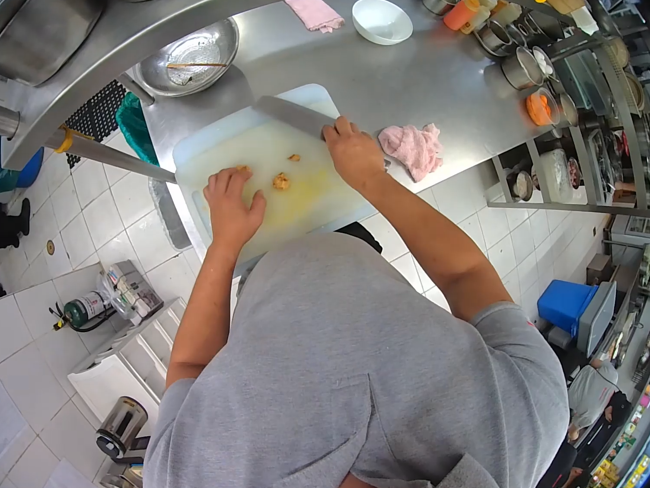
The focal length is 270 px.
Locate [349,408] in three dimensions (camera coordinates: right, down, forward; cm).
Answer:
(2.1, 13.2, 18.3)

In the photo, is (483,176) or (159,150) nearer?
(159,150)

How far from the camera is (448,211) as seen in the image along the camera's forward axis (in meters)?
1.62

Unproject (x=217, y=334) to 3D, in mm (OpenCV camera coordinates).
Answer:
(-177, 151, 398)

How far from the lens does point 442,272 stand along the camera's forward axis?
1.268ft

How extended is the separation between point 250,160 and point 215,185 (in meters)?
0.12

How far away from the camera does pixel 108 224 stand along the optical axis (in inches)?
48.69

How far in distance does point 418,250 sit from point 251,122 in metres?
0.44

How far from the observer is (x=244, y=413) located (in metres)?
0.18

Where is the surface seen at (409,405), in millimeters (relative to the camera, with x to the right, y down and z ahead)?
(70, 130, 180)

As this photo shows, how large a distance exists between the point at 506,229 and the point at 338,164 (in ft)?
6.18

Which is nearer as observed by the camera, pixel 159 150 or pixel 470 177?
pixel 159 150

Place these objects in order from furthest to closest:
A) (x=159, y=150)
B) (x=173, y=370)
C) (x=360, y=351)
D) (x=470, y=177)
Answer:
(x=470, y=177) > (x=159, y=150) > (x=173, y=370) > (x=360, y=351)

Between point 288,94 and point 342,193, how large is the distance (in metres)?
0.26

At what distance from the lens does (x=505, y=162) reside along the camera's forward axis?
4.405 ft

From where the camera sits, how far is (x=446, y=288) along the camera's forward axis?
0.39 meters

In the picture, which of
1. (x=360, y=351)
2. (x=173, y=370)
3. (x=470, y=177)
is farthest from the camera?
(x=470, y=177)

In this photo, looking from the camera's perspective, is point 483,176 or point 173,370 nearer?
point 173,370

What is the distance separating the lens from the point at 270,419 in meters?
0.18

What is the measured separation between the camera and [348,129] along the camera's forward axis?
47.2cm

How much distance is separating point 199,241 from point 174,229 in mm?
479

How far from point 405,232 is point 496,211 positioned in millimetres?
1736

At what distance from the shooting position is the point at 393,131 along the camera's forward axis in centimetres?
58.5
